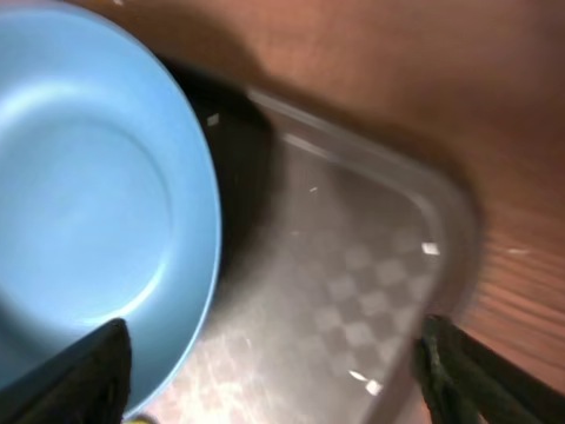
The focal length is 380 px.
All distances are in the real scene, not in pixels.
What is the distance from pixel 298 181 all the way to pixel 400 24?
3.69 inches

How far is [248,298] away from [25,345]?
137 millimetres

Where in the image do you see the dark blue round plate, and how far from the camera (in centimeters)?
(48, 224), 22.0 centimeters

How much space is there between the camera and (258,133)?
202mm

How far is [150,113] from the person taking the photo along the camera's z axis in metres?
0.191

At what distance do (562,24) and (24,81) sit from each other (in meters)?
0.271

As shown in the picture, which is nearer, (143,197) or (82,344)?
(82,344)

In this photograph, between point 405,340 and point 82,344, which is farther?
point 405,340

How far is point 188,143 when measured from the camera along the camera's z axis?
171mm

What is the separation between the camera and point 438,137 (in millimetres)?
190

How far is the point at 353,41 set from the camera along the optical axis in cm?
19.5

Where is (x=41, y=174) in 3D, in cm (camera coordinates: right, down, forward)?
(-14.3, -2.2, 22.0)

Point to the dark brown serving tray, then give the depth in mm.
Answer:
(366,293), 195 mm

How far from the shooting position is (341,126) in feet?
0.643

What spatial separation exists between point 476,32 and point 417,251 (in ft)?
0.361

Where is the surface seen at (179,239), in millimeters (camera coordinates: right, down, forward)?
(-55, 15, 201)

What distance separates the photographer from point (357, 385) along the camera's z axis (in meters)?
0.196

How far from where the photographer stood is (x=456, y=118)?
0.620 feet

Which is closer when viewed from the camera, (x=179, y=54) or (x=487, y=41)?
(x=487, y=41)
